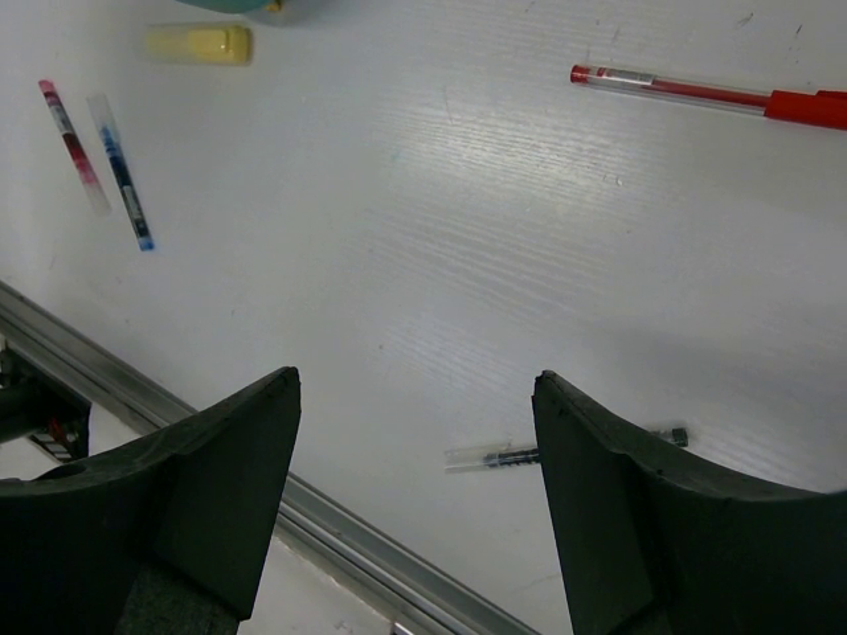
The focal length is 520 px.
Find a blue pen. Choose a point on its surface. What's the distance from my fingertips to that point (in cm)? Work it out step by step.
Where the fingertips would meet: pixel (414, 380), depth ~ 14.9 cm
Blue pen: pixel (98, 105), depth ~ 45.5 cm
Forward = object depth - fingertip depth = 45.5 - 14.9 = 30.6 cm
Right of the fingertips ~ -29.2 cm
Down from the fingertips ~ -20.4 cm
Total distance = sqrt(forward**2 + right**2 + down**2) = sqrt(30.6**2 + (-29.2)**2 + (-20.4)**2) = 47.0 cm
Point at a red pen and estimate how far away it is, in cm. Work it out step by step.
Pixel: (93, 185)
Edges: (46, 81), (104, 213)
Size in the image = sqrt((104 - 46)**2 + (213 - 81)**2) = 144 px
Real size ~ 13.9 cm
Distance from the camera = focal length * real size / size in the image = 520 * 13.9 / 144 = 50.2 cm
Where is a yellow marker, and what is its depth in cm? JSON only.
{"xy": [213, 42], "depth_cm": 35.0}
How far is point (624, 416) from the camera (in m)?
0.266
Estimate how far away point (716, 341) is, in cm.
23.8
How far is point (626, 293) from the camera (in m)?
0.254
